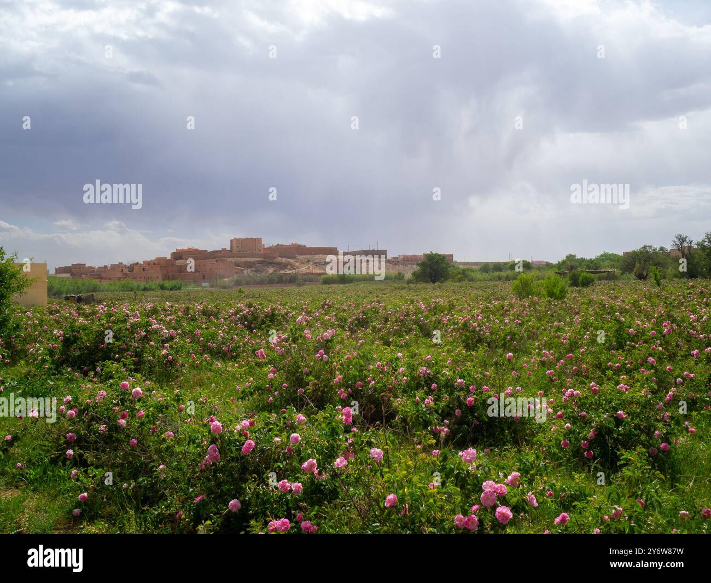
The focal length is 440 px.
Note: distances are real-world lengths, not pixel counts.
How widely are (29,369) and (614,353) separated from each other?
10.3m

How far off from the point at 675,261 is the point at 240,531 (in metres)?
47.0

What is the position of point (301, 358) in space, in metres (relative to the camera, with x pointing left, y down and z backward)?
(0.79, 0.97, -6.41)

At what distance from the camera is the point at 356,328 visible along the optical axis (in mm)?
12719

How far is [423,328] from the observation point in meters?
12.0

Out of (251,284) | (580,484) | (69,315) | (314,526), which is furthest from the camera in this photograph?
(251,284)

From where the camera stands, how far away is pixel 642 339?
7.83 metres

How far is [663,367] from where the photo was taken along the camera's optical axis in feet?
20.5

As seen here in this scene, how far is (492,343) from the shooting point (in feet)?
32.2

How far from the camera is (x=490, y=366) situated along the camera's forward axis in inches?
301

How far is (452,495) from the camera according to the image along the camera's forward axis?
2.89 metres

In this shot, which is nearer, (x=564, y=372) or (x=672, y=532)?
(x=672, y=532)

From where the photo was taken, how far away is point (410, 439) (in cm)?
504

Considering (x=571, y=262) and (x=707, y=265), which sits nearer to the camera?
(x=707, y=265)

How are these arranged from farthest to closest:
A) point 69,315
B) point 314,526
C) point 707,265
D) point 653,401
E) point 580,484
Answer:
point 707,265 > point 69,315 > point 653,401 > point 580,484 > point 314,526

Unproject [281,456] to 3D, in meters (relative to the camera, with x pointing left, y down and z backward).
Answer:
(0.56, 1.25, -3.36)

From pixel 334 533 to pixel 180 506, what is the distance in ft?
4.38

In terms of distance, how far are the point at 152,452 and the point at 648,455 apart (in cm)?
478

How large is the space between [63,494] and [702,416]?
23.4ft

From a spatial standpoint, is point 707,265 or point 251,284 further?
point 251,284

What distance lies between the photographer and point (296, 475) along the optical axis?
10.7ft

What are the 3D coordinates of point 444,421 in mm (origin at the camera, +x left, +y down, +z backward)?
(-1025, 1495, -5105)

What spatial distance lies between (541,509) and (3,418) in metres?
6.71
